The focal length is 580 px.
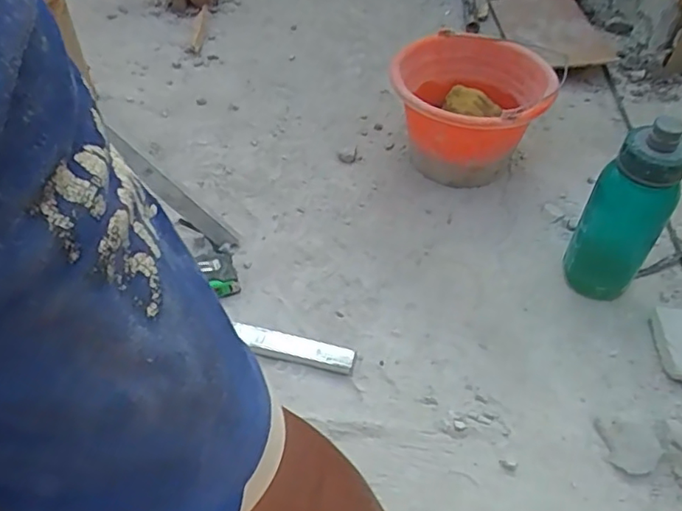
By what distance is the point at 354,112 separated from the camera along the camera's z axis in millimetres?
1132

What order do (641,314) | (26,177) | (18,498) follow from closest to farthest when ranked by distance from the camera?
1. (26,177)
2. (18,498)
3. (641,314)

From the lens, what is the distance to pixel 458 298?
79.7 cm

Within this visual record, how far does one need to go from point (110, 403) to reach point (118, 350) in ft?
0.053

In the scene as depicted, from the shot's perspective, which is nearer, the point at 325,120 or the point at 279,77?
the point at 325,120

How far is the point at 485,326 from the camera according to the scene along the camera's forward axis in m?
0.769

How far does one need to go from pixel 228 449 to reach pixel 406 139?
866 mm

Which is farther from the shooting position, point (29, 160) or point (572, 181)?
point (572, 181)

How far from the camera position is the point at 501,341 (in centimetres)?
75.3

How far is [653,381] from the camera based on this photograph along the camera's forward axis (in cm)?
71.4

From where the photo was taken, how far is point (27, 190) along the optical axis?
0.490 feet

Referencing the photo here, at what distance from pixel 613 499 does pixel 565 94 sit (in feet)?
2.806

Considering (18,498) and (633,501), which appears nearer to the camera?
(18,498)

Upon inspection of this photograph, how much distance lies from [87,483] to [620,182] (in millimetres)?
673

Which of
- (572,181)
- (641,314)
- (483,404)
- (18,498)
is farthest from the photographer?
(572,181)

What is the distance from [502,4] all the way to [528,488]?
4.212 ft

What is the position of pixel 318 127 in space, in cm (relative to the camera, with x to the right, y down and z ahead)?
(-4.1, -23.3, 105.8)

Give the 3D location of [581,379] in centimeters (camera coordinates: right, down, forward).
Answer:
(30.1, 15.5, 71.9)

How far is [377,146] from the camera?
103.1cm

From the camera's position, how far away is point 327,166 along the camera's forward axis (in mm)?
997

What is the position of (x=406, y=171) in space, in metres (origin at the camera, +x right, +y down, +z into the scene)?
(0.111, -0.142, 0.974)

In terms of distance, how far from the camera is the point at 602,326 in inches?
30.48

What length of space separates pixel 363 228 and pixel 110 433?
726 mm
